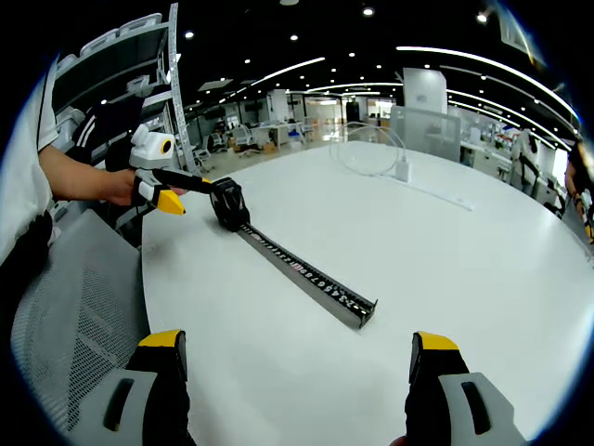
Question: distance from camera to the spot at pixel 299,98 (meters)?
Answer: Maybe 5.102 meters.

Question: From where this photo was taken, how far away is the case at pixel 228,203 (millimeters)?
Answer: Maybe 313 millimeters.

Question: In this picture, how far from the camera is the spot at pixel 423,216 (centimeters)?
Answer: Somewhere near 30.2 centimeters.

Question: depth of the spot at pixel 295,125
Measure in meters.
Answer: Looks like 4.742 meters.

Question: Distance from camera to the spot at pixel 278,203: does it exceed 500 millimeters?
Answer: no

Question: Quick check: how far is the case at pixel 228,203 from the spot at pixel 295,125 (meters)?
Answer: 5.320 meters

